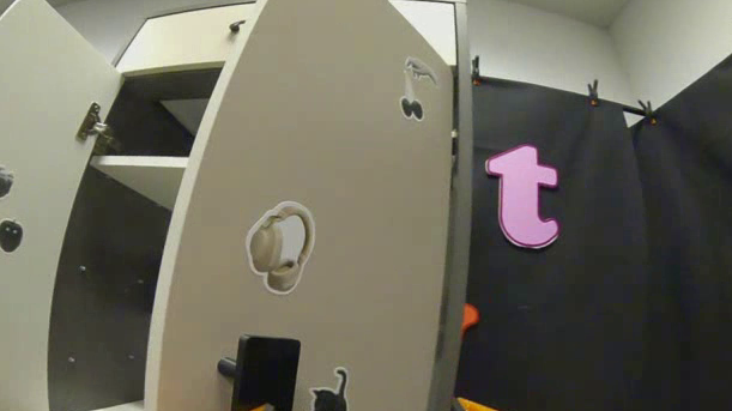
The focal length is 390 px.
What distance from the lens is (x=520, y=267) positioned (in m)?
0.783

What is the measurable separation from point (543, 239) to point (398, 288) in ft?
2.077

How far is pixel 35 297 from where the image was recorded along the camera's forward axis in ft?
1.125

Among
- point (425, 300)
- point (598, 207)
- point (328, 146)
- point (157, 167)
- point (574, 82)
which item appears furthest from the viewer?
point (574, 82)

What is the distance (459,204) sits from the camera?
1.146 feet

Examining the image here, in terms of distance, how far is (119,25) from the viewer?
1546 millimetres

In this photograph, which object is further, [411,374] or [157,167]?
[157,167]

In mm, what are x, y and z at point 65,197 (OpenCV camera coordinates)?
(-406, -20, 400)

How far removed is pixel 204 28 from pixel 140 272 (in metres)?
0.487

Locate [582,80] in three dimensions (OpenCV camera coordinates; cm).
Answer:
(95.0, -63.3, 140.7)

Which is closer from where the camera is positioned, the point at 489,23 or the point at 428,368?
the point at 428,368

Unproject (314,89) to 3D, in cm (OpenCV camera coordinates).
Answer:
(-3.3, -8.7, 24.1)

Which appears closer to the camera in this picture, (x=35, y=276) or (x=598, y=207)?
(x=35, y=276)

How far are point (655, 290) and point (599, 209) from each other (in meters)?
0.266

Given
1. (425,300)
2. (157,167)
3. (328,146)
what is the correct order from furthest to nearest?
(157,167)
(425,300)
(328,146)

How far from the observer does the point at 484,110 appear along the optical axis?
3.145 ft

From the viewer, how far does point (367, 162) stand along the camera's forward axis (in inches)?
10.78

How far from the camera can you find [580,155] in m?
0.883

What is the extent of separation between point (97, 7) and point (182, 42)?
2157 mm

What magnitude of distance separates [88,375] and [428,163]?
2.015 ft

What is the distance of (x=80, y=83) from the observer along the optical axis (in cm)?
39.2

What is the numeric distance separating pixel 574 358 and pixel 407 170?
26.89 inches

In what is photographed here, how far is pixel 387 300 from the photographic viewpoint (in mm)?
270
